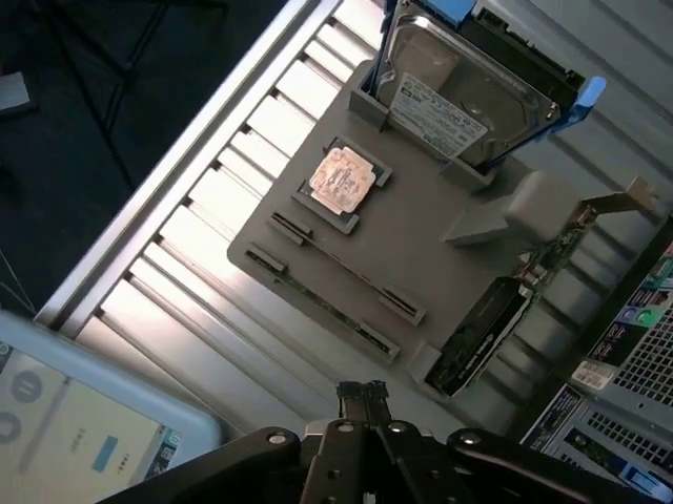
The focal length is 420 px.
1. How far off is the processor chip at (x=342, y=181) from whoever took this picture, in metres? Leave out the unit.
0.331
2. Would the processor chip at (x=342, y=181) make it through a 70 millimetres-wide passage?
Yes
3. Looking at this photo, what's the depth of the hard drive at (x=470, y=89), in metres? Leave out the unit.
0.226
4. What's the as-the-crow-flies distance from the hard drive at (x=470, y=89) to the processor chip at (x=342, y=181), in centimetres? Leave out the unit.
12.9
